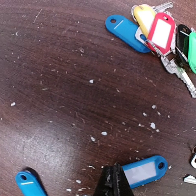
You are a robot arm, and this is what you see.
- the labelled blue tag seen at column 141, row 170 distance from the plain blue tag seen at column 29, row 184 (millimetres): 97
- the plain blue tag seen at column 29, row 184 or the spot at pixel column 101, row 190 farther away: plain blue tag seen at column 29, row 184
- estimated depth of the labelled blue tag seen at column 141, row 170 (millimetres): 97
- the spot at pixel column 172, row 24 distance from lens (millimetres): 105
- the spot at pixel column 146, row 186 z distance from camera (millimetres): 101
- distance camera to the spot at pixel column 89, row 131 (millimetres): 105
